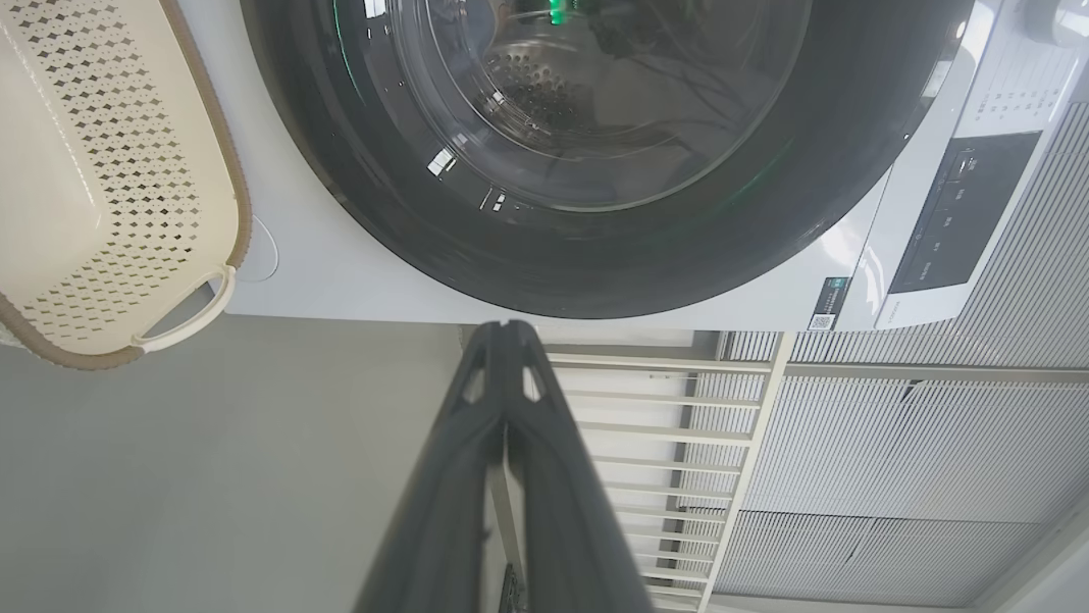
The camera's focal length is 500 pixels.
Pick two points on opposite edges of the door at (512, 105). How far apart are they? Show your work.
Real span ≈ 44.2 cm
Opposite edges: (275, 105), (927, 105)
Span in the image = 927 - 275 = 652 px
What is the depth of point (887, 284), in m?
0.445
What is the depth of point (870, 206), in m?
0.399
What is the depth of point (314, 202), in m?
0.476
